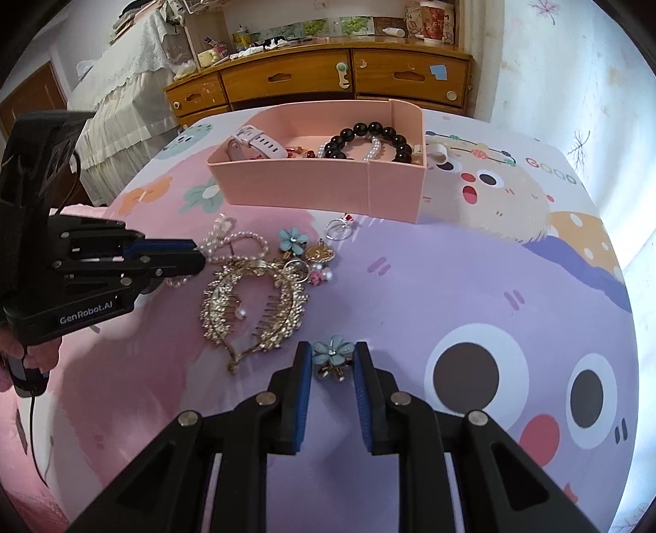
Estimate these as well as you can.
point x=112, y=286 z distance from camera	9.9 cm
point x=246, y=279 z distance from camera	16.8 cm
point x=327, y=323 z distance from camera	14.3 cm
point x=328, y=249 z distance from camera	16.8 cm
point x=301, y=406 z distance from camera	7.5 cm
